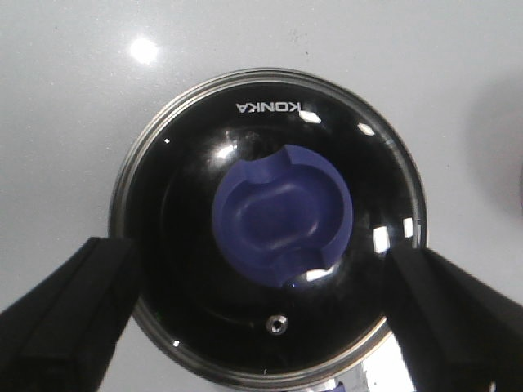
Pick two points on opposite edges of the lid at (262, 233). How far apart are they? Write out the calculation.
Actual size ≈ 17.1 cm
Endpoints: (203, 376), (325, 82)
Apparent size = √((325 - 203)² + (376 - 82)²) = 318 px
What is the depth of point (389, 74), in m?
0.328
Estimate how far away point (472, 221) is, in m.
0.313
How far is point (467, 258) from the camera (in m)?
0.309
